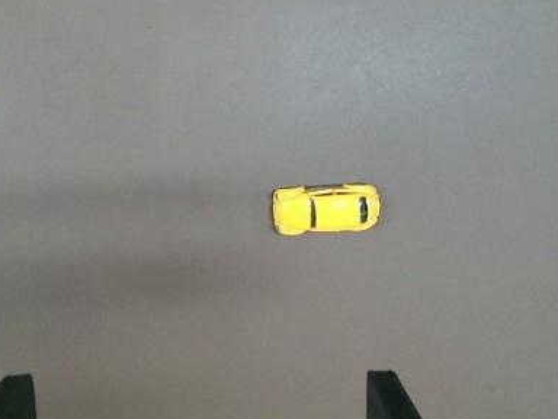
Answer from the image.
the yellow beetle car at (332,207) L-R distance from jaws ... Right: 104mm.
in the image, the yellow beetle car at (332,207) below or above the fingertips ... Above.
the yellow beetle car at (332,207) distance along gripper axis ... 389mm.
